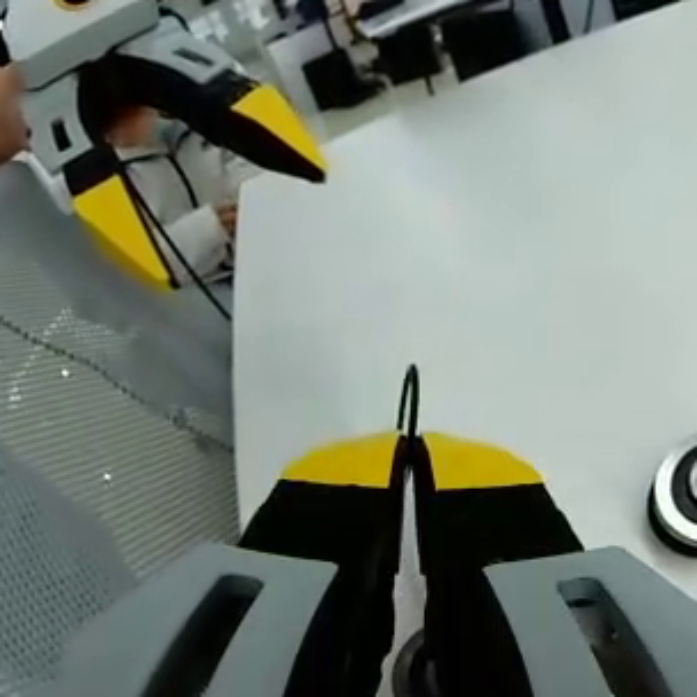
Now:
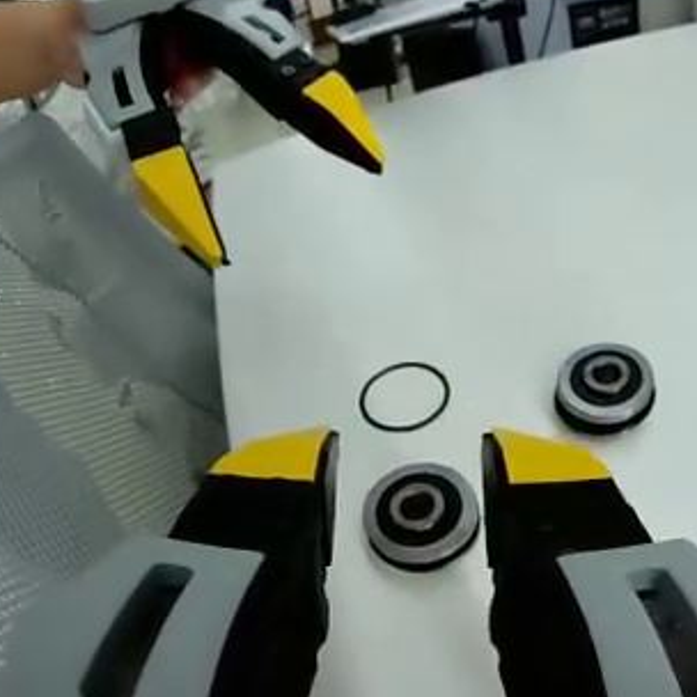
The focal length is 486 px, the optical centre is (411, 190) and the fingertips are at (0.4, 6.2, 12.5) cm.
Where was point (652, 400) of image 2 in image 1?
out of view
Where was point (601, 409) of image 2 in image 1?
out of view
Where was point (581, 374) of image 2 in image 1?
[686, 480]
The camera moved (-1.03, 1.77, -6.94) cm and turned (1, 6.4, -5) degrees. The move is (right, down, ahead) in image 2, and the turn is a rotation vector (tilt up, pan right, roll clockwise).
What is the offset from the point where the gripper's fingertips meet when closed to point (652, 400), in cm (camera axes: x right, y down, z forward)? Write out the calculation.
Match in image 1: out of view, so can't triangulate
Depth ≈ 16.9 cm
Right of the camera ≈ 9.9 cm
Down from the camera ≈ 8.6 cm
From the fingertips = (right, down, depth) - fingertips = (9.9, 8.6, 16.9) - (0.4, 6.2, 12.5) = (9.5, 2.4, 4.4) cm
Between the fingers? no
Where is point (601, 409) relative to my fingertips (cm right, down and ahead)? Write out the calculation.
Match in image 1: out of view, so can't triangulate
Depth ≈ 16.7 cm
Right of the camera ≈ 7.5 cm
Down from the camera ≈ 8.6 cm
From the fingertips = (right, down, depth) - fingertips = (7.5, 8.6, 16.7) - (0.4, 6.2, 12.5) = (7.1, 2.4, 4.2) cm
Between the fingers? no
